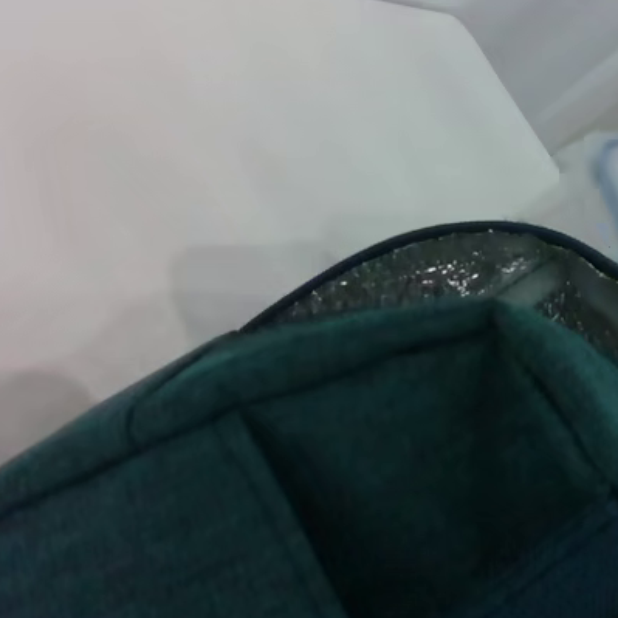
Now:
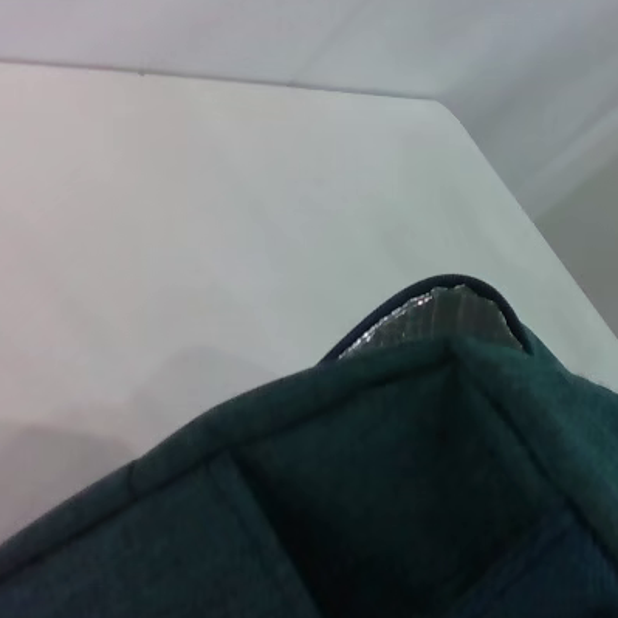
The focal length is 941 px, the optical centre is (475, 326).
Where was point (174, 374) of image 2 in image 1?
[175, 256]
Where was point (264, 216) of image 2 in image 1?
[270, 111]
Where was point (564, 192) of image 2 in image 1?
[575, 127]
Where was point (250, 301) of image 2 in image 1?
[253, 193]
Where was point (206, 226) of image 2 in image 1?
[211, 116]
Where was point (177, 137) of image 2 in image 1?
[183, 24]
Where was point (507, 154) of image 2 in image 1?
[519, 79]
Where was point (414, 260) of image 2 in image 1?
[420, 170]
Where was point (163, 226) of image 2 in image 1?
[167, 111]
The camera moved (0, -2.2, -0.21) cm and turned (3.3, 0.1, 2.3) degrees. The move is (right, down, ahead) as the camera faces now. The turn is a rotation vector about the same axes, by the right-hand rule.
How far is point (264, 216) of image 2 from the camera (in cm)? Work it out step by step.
Same point in image 1: (270, 111)
Lens distortion: small
Corrected for the turn = (270, 111) rotated by (-3.3, -0.1, -2.3) degrees = (263, 176)
Disparity in y = 176 − 216 = -40 px
Pixels from centre = 176 − 326 = -150 px
Depth = (focal length × move down − pixels from centre × move ahead) / disparity = (941 × (-2.2) − (-150) × (-0.21)) / (-40) = (-2070.2 − 31.5) / (-40) = -2101.7 / (-40) = 52.5 cm
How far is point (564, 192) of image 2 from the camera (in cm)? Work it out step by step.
Same point in image 1: (575, 127)
Lens distortion: small
Corrected for the turn = (575, 127) rotated by (-3.3, -0.1, -2.3) degrees = (565, 179)
Disparity in y = 179 − 192 = -13 px
Pixels from centre = 179 − 326 = -147 px
Depth = (focal length × move down − pixels from centre × move ahead) / disparity = (941 × (-2.2) − (-147) × (-0.21)) / (-13) = (-2070.2 − 30.87) / (-13) = -2101.07 / (-13) = 161.6 cm
